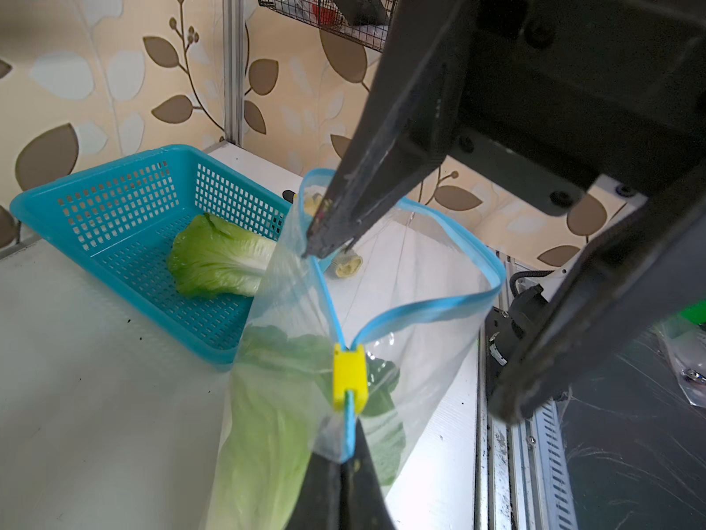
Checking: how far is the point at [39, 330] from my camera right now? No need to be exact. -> The point at [39, 330] lies at roughly 0.35 m from the camera.
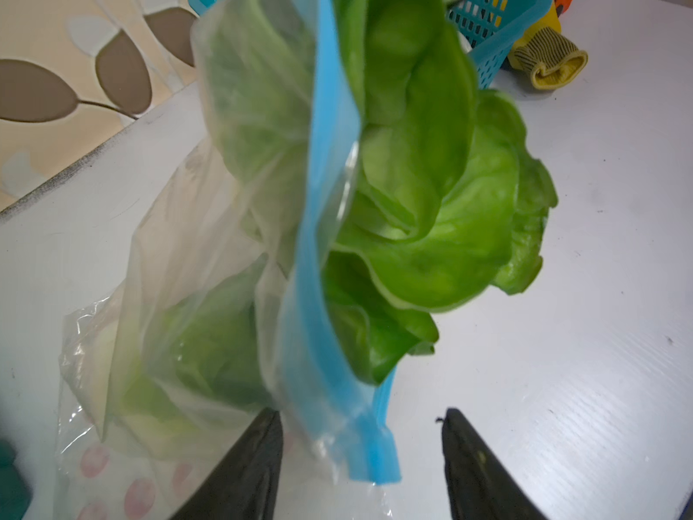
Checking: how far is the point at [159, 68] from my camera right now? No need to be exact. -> The point at [159, 68] lies at roughly 0.47 m from the camera.
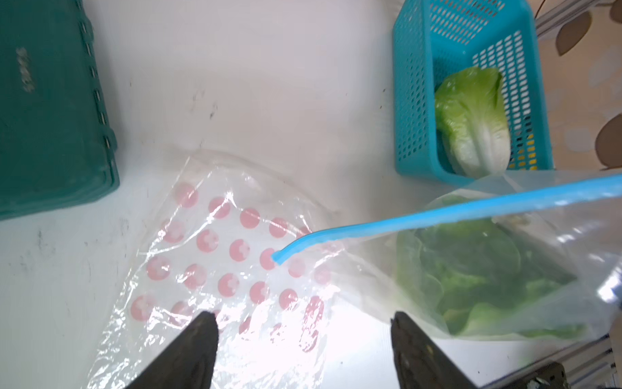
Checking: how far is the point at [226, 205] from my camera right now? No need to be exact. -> The point at [226, 205] lies at roughly 0.29 m from the camera.
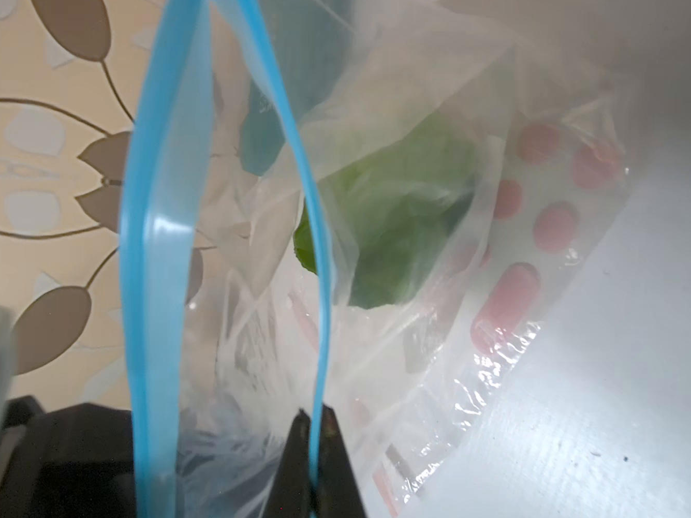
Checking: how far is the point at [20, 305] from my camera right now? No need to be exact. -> The point at [20, 305] lies at roughly 0.47 m from the camera.
